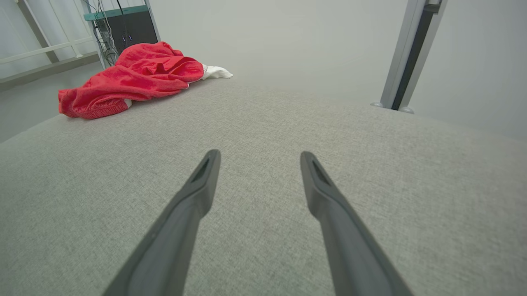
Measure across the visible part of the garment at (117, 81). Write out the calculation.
Actual span ~ 25.1 cm
Edges: (58, 100), (193, 58)
Apparent span = sqrt((193 - 58)**2 + (100 - 58)**2) = 141 px
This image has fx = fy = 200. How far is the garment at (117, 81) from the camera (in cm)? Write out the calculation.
Distance from the camera = focal length * actual span / apparent span = 200 * 25.1 / 141 = 35.6 cm
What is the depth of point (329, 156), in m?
0.214
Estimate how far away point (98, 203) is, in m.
0.187
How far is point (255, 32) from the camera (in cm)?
67.1
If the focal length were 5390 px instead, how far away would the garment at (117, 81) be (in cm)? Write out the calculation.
Distance from the camera = focal length * actual span / apparent span = 5390 * 25.1 / 141 = 959.5 cm
